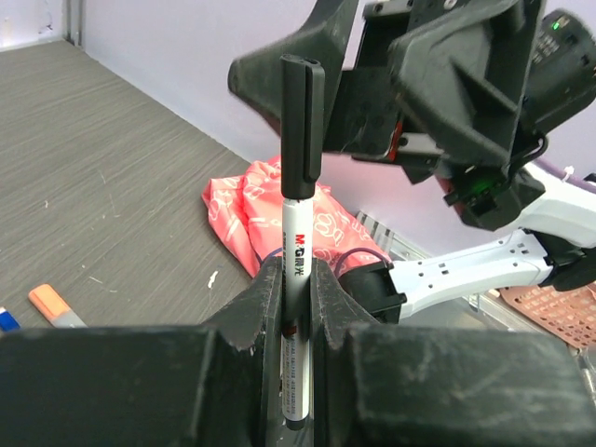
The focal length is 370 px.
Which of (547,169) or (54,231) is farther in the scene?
(54,231)

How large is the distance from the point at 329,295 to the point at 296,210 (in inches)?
1.12

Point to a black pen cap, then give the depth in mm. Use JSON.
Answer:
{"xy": [303, 122], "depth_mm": 102}

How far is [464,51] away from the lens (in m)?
0.136

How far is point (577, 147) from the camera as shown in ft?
1.904

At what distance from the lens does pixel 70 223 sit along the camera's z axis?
491 mm

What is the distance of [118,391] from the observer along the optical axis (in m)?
0.032

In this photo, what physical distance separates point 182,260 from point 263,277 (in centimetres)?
44.3

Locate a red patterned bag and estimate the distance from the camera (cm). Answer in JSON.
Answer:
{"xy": [271, 209], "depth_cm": 57.9}

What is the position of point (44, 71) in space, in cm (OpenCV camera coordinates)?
(-46.6, -28.2, 66.2)

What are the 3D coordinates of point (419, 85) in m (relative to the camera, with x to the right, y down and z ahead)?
(0.037, -0.043, 0.111)

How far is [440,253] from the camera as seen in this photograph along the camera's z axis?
2.562ft

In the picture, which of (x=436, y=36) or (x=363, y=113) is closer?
(x=436, y=36)

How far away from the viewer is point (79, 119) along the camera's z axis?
0.622 meters

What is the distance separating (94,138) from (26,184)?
146mm

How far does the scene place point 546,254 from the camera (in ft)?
1.445

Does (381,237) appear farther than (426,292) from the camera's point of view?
Yes

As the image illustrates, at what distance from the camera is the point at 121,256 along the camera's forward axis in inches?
19.40

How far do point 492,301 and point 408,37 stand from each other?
0.808 meters
